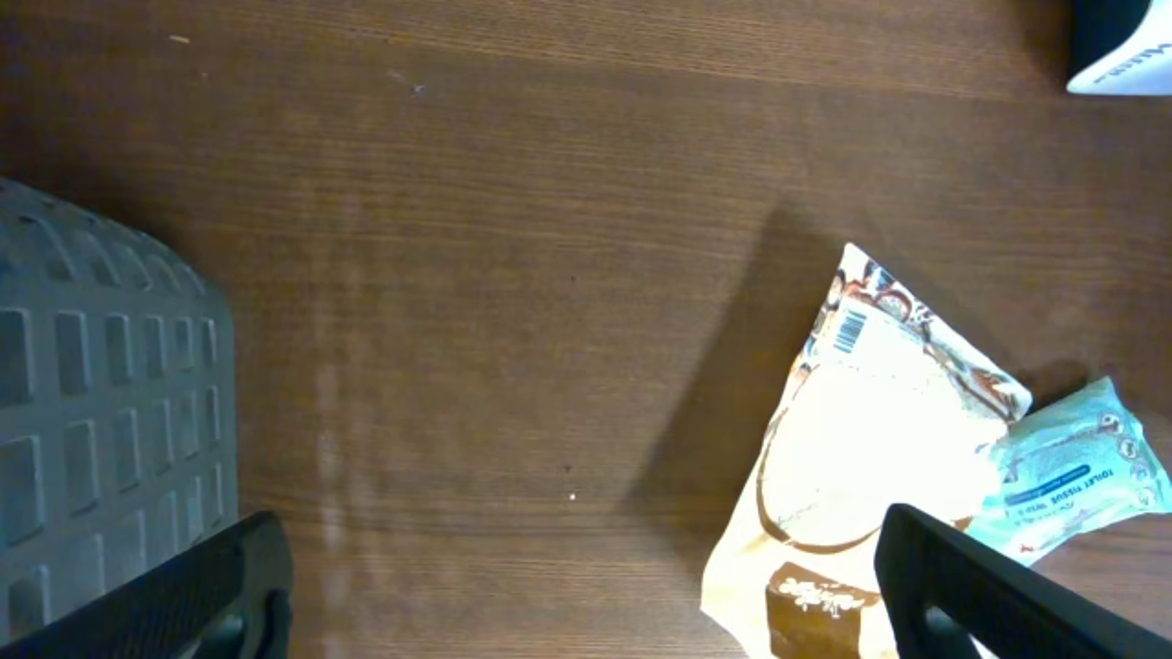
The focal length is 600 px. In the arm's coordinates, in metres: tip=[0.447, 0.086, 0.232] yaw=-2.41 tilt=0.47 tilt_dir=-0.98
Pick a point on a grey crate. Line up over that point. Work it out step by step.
Grey crate: pixel (92, 403)
Spot straight below the gripper: (557, 392)
Gap right in the image ≈ -0.158 m
Gap up in the image ≈ 0.009 m
Image right, in the arm's axes = (cos(yaw), sin(yaw)) = (cos(-2.41), sin(-2.41)) = (-0.744, -0.668)
Image up, in the arm's axes = (-sin(yaw), cos(yaw)) = (0.668, -0.744)
Move = gap right × image right + gap up × image up = -0.158 × (-0.744, -0.668) + 0.009 × (0.668, -0.744) = (0.124, 0.099) m
New position = tip + move = (0.447, 0.086) + (0.124, 0.099) = (0.571, 0.185) m
Length of the move = √(0.124² + 0.099²) = 0.159 m
Lined up already (within 0.02 m)? 0.159 ≥ 0.02, so no
